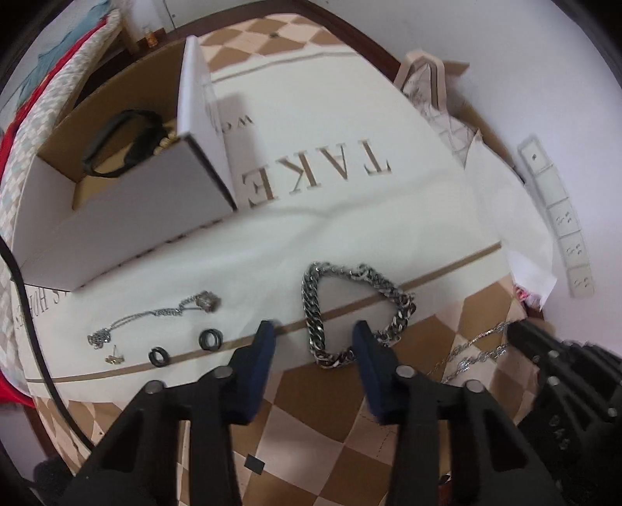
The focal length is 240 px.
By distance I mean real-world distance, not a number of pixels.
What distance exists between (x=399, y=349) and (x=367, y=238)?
0.068 meters

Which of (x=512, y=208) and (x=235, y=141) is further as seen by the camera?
(x=512, y=208)

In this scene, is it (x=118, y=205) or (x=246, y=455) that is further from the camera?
(x=246, y=455)

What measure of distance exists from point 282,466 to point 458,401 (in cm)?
11.7

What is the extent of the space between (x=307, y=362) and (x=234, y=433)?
0.068 meters

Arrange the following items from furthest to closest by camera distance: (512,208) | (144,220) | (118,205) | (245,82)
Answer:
(512,208) > (245,82) > (144,220) > (118,205)

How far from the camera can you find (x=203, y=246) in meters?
0.134

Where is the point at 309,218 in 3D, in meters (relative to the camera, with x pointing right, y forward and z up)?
(-0.002, 0.137, 0.027)

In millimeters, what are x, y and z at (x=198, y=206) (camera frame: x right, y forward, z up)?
(-60, 113, 31)

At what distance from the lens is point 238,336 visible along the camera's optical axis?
4.94 inches

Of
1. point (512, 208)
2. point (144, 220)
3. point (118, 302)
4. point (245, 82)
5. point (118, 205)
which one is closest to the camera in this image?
point (118, 205)

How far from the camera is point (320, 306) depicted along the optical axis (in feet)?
0.425

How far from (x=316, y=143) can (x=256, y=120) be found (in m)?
0.051

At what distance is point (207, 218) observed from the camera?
0.422 feet

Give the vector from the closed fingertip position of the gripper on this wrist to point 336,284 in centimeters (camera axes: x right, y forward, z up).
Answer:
(1.3, 0.1, 2.4)

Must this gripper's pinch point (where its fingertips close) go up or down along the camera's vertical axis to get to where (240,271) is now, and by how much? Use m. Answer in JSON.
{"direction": "up", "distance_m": 0.031}

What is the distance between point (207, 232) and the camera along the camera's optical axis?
0.445 ft

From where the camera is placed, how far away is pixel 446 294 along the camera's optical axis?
0.432 ft

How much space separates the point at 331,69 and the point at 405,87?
35.0 cm

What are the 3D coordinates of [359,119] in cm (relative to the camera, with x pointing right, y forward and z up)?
(3.5, 15.3, 10.8)

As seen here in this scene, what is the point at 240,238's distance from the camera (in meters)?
0.135

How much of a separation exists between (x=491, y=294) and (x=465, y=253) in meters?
0.037

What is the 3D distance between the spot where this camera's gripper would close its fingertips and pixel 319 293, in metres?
0.019

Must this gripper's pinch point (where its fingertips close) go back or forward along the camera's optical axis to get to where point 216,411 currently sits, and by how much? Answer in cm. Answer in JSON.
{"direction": "back", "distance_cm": 7.3}

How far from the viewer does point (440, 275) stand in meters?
0.134

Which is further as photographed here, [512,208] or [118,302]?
[512,208]

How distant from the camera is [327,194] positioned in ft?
0.460
